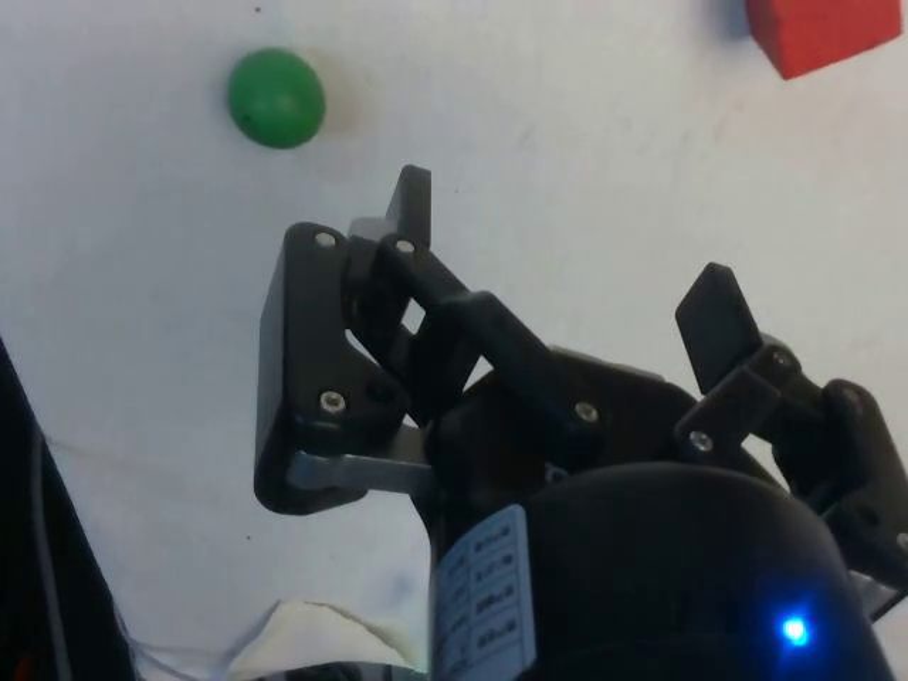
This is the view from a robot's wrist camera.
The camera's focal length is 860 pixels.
### Would you mind estimating how wide the ball is?
about 4.2 cm

### Range to the ball?
about 38.0 cm

### distance camera the red cube
about 35.5 cm

